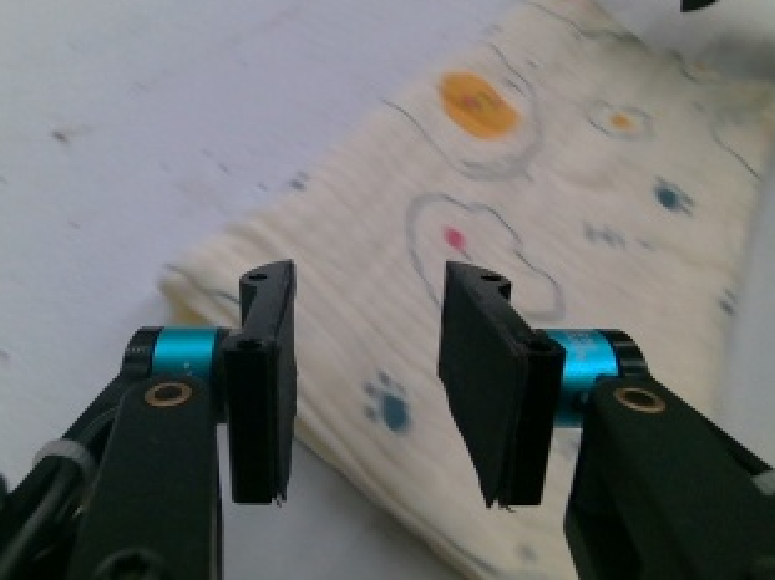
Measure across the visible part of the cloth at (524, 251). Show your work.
True size ≈ 15.7 cm
Edge pixels: (369, 122), (712, 408)
Apparent size = √((712 − 369)² + (408 − 122)²) = 447 px
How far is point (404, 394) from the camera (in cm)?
15.3
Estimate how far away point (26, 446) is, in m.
0.13
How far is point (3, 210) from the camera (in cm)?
16.9
